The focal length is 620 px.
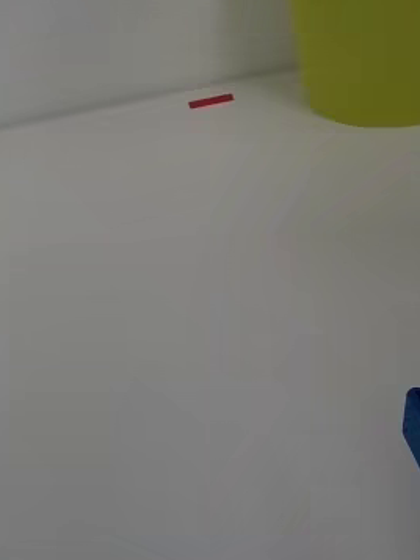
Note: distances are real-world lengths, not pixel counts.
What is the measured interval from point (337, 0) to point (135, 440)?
0.35 m

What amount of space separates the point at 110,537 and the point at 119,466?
1.39 inches

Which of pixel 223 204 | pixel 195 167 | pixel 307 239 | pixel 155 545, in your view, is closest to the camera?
pixel 155 545

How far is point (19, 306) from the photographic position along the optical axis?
41.2cm

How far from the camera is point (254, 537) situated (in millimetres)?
266

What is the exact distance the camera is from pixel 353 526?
0.863 feet

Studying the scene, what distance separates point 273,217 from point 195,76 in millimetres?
265

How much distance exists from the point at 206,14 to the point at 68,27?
13.9 centimetres

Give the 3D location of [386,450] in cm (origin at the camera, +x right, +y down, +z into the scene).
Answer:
(7.9, 7.7, 28.6)

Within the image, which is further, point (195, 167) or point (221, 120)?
point (221, 120)

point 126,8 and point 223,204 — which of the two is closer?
point 223,204

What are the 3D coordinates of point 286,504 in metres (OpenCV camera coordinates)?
(0.033, 0.097, 0.275)

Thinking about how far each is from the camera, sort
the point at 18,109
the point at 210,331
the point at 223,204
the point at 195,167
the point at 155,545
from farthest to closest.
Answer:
the point at 18,109 > the point at 195,167 > the point at 223,204 > the point at 210,331 > the point at 155,545

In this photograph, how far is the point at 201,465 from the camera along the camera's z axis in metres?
0.30

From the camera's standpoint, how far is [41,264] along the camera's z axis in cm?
44.6

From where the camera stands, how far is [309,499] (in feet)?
0.90

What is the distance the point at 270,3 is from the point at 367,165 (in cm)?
22.7

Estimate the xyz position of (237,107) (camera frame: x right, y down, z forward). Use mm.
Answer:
(27, -170, 599)

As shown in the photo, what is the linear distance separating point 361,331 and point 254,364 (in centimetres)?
6.2

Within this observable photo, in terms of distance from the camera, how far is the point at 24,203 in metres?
0.52

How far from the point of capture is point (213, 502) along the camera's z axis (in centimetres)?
28.1

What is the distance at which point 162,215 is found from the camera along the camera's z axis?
47.0 centimetres

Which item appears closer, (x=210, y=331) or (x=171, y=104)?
(x=210, y=331)
